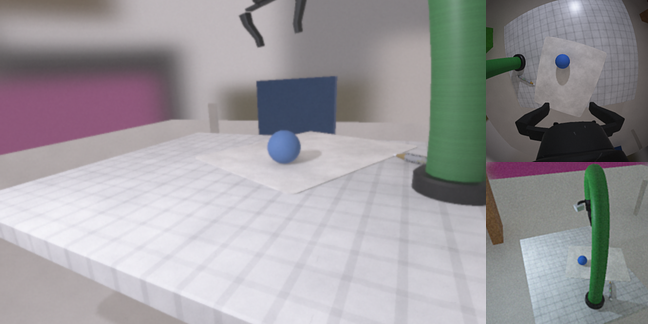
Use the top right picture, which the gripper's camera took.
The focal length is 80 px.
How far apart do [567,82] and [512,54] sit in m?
0.341

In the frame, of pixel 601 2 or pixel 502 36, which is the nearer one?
pixel 601 2

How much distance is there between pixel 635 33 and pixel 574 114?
1302 mm

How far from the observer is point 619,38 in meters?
0.252

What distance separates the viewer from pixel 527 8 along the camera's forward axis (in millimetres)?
721

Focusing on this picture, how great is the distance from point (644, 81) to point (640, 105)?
47.7cm

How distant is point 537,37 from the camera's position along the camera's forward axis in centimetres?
29.9

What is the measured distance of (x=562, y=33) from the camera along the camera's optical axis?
28.3 centimetres

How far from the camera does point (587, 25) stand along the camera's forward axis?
25.9 centimetres

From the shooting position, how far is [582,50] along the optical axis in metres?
0.293

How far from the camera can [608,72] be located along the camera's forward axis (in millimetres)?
305

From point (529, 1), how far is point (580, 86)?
1514 mm

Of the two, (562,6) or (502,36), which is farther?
(502,36)

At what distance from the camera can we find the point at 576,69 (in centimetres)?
31.9

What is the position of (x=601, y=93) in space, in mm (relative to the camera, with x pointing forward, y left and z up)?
(337, -162, -58)

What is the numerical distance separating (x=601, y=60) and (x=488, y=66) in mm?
407

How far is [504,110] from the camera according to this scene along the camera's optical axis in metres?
1.458

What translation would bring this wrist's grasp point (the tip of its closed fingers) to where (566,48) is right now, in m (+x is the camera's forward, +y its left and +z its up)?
(0.165, 0.005, 0.180)

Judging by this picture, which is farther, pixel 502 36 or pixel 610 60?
pixel 502 36

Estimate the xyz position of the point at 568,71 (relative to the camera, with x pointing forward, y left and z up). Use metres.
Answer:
(0.327, -0.006, 0.038)

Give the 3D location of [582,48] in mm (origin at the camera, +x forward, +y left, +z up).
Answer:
(291, -62, 132)

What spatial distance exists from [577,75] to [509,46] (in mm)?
409

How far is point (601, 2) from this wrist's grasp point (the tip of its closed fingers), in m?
0.452

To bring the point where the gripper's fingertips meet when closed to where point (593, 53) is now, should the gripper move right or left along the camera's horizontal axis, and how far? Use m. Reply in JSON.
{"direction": "right", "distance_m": 0.102}
